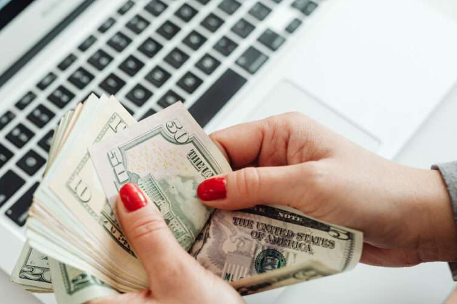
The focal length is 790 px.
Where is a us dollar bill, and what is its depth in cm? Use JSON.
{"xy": [274, 248], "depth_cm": 44.1}
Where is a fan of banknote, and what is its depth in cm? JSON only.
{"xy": [171, 184], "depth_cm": 44.7}
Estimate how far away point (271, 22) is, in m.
0.556
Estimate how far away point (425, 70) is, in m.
0.548
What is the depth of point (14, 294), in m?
0.500
